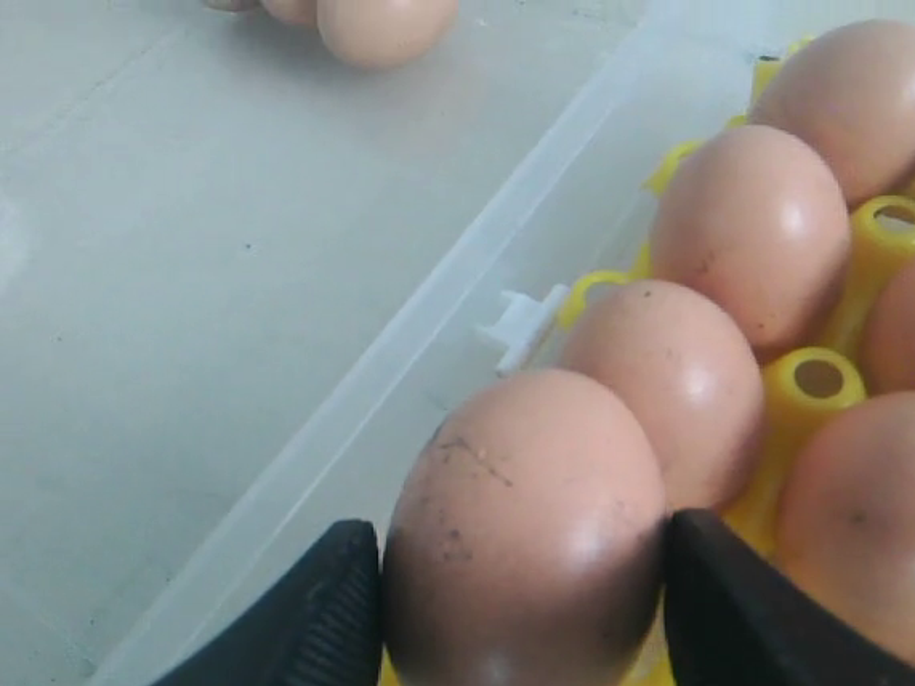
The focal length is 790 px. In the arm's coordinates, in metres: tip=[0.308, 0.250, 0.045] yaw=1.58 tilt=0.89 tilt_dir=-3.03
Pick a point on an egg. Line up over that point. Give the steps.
Egg: pixel (524, 552)
Where the gripper would land: (521, 575)
Error right in the image ~ 0.002 m
Error up in the image ~ -0.003 m
Image right, in the arm's axes = (cos(yaw), sin(yaw)) = (cos(1.58), sin(1.58)) = (-0.009, 1.000)
Image up, in the arm's axes = (-sin(yaw), cos(yaw)) = (-1.000, -0.009)
Move = error right * image right + error up * image up = 0.002 * (-0.009, 1.000) + (-0.003) * (-1.000, -0.009) = (0.003, 0.002) m
Goal = tip + move = (0.308, 0.250) + (0.003, 0.002) = (0.311, 0.252) m
Distance to move = sqrt(0.003**2 + 0.002**2) = 0.004 m
Already lined up (within 0.02 m)? 0.004 < 0.02, so yes
